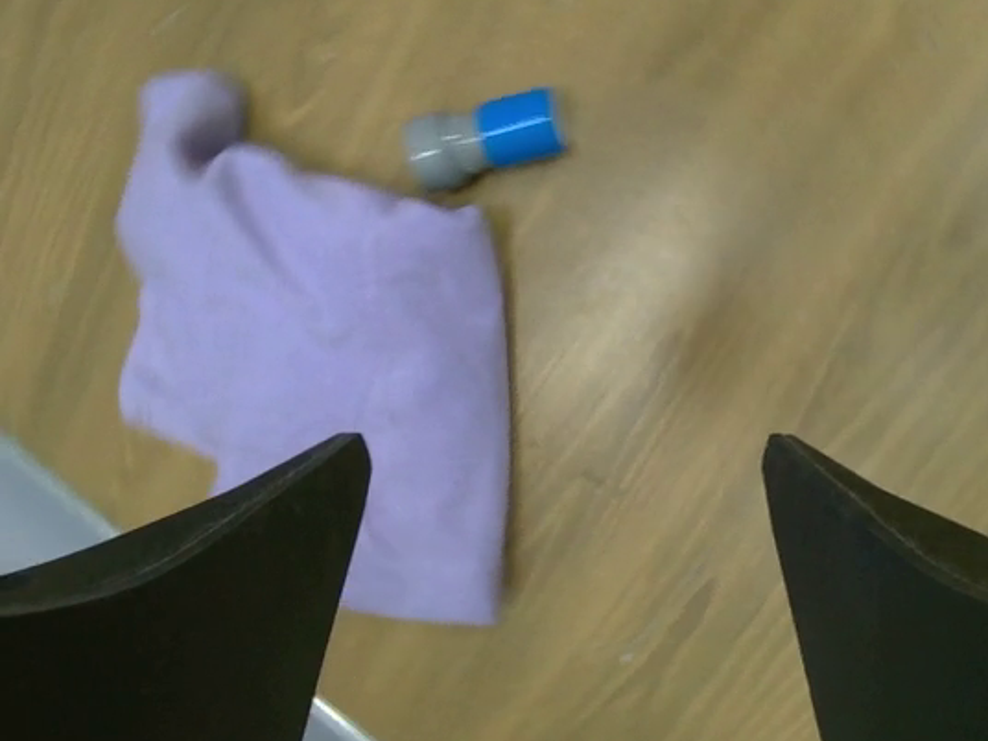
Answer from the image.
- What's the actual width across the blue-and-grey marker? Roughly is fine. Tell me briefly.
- 24 mm or so.
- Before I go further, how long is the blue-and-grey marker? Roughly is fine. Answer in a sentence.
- It's about 65 mm long.
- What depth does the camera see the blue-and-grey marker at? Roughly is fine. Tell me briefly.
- 292 mm, roughly.
